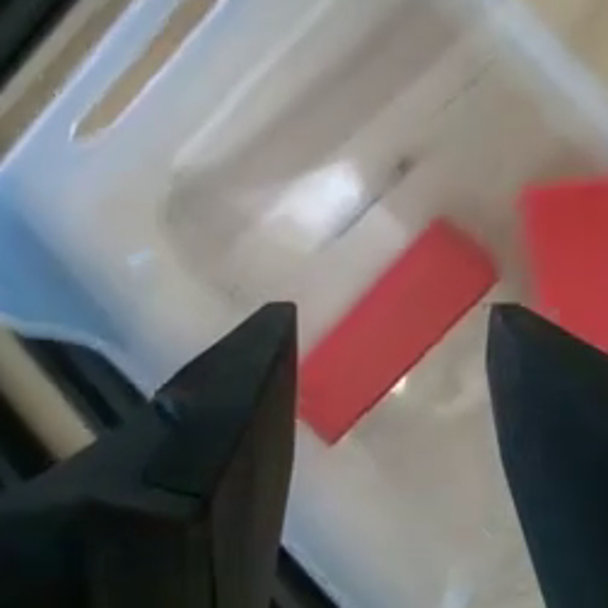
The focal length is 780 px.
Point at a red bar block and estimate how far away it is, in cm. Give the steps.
Position in the image: (433, 285)
Opposite edges: (359, 300), (419, 359)
Apparent size = sqrt((419 - 359)^2 + (359 - 300)^2) = 84 px
Actual size: about 2.5 cm
Distance from the camera = focal length * actual size / apparent size = 780 * 2.5 / 84 = 23.2 cm
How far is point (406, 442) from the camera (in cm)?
25.6
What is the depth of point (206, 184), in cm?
25.9
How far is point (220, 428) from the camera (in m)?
0.069
